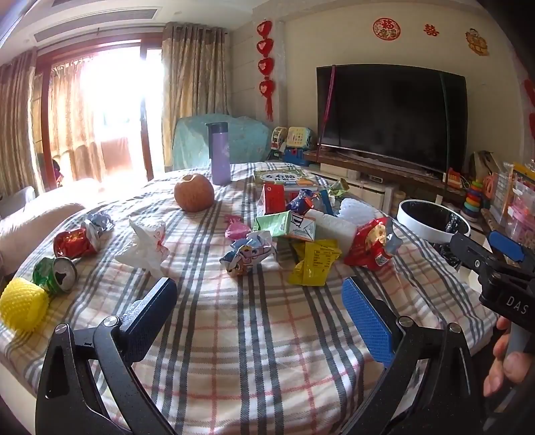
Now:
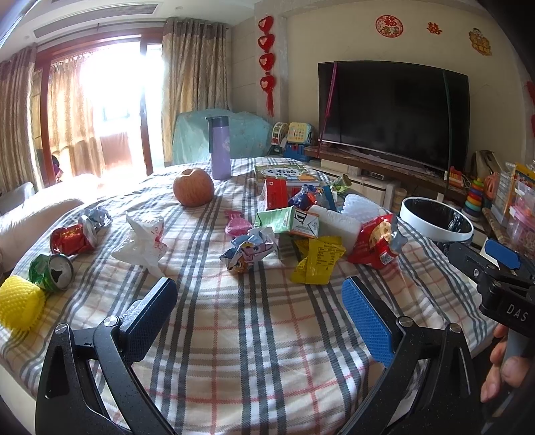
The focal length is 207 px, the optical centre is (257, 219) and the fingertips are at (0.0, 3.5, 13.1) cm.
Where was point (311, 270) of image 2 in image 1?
[308, 272]
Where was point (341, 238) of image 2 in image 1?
[337, 241]
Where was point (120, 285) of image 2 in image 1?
[123, 288]
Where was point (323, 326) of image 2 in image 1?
[320, 325]
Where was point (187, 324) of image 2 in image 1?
[188, 324]
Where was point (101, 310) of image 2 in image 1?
[105, 312]
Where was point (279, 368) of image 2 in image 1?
[276, 366]
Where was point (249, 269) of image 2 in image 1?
[248, 271]
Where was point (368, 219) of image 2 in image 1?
[364, 222]
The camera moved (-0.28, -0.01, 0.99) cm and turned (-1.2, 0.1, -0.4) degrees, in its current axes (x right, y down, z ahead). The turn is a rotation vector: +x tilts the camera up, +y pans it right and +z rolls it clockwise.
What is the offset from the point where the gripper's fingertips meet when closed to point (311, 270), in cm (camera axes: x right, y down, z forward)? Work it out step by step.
In image 1: (308, 272)
Lens distortion: small
With the camera's turn undone = (308, 272) rotated by (1.2, -0.1, 0.4) degrees = (307, 268)
Shift in x = 307 − 311 = -4 px, too small to triangulate
Estimated depth ≈ 22.6 cm
Right of the camera ≈ 6.2 cm
Down from the camera ≈ 5.8 cm
Offset = (right, down, depth) − fingertips = (6.2, 5.8, 22.6) − (0.0, 3.5, 13.1) = (6.2, 2.3, 9.5) cm
Would the fingertips close on that exact spot? no
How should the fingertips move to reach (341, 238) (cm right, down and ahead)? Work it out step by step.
In image 1: (337, 241)
Lens distortion: small
With the camera's turn undone = (337, 241) rotated by (1.2, -0.1, 0.4) degrees = (336, 237)
Shift in x = 336 − 341 = -5 px, too small to triangulate
Estimated depth ≈ 25.1 cm
Right of the camera ≈ 10.9 cm
Down from the camera ≈ 2.4 cm
Offset = (right, down, depth) − fingertips = (10.9, 2.4, 25.1) − (0.0, 3.5, 13.1) = (10.9, -1.1, 12.0) cm
Would the fingertips close on that exact spot? no
